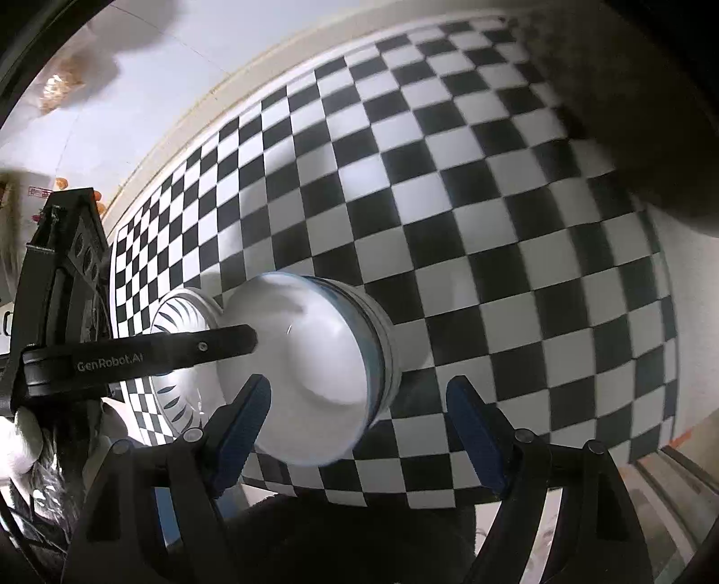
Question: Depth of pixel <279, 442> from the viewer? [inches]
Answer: Somewhere near 6.3 in.

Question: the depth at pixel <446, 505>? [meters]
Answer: Close to 0.202 m.

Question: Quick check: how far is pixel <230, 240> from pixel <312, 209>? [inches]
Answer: Just about 4.6 in.

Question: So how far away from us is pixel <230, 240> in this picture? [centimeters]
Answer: About 30.1 cm from the camera.

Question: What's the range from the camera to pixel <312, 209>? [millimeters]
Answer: 258 mm, roughly.

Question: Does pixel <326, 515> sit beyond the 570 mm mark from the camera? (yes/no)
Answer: No

